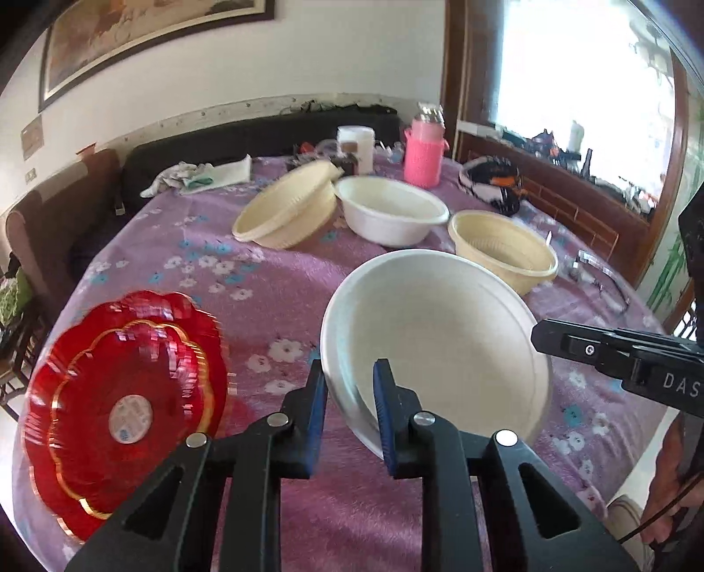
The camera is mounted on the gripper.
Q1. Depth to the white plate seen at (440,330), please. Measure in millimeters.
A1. I'd say 168 millimeters.

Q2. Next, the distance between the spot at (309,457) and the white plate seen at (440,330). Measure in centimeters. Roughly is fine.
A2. Roughly 13 centimeters in a straight line.

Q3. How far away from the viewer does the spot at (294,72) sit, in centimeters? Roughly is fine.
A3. The camera is 126 centimeters from the spot at (294,72).

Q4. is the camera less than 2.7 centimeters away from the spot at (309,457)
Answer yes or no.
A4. No

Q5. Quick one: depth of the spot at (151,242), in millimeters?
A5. Roughly 336 millimeters.

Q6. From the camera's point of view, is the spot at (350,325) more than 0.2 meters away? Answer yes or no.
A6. No

